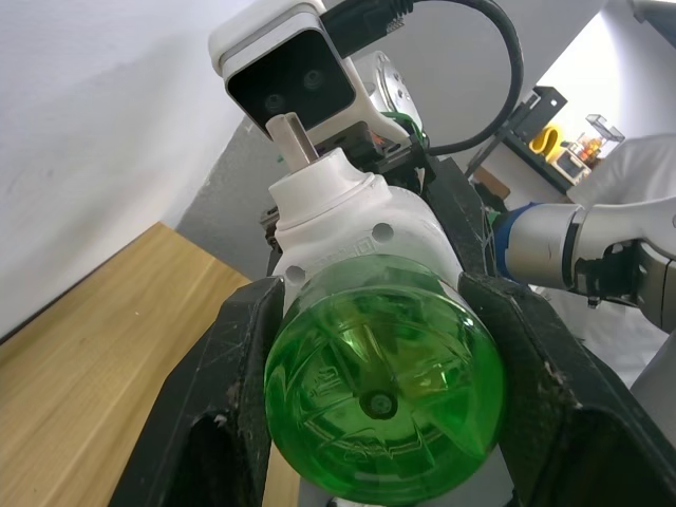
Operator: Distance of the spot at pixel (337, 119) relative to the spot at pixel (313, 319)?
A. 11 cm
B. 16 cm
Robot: A
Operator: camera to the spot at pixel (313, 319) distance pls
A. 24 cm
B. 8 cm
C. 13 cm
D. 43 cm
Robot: B
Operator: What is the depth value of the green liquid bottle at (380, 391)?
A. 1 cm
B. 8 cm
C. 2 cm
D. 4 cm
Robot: B
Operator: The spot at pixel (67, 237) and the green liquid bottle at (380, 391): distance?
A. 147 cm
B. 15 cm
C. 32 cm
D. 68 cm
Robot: C
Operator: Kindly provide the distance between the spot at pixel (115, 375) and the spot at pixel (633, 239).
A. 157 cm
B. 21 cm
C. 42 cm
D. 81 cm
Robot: C
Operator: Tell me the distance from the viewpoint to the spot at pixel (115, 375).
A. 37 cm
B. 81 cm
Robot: A
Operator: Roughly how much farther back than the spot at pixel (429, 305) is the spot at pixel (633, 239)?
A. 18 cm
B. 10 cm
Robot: A
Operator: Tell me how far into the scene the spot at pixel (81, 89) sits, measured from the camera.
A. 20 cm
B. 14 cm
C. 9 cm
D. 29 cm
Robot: A
